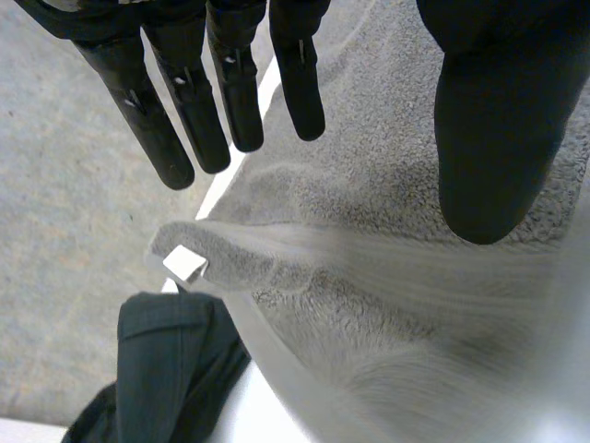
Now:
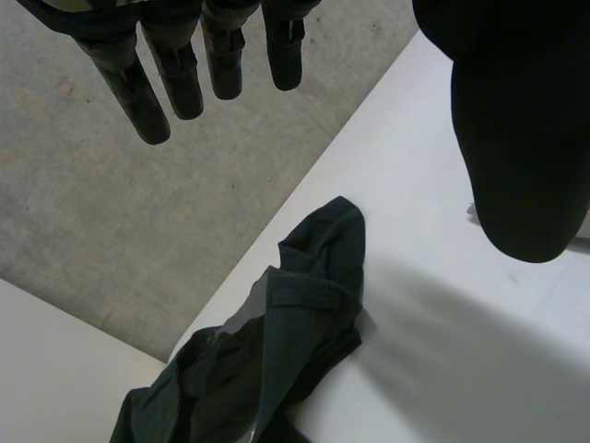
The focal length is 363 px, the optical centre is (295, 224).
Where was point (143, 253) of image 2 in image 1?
[41, 316]
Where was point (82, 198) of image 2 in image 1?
out of view
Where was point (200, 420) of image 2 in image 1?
out of view
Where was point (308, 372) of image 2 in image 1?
[205, 402]
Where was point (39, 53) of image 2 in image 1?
out of view
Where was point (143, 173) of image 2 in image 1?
[19, 227]
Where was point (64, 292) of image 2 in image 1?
out of view
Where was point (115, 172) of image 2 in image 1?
out of view
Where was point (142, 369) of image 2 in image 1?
out of view
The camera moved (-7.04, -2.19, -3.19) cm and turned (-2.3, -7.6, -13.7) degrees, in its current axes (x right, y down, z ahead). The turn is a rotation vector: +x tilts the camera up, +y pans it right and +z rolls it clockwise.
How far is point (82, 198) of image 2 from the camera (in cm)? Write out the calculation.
Same point in image 1: out of view, so can't triangulate
Depth ≈ 61.8 cm
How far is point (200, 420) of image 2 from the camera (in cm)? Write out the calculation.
Same point in image 1: out of view, so can't triangulate
Depth ≈ 28.8 cm
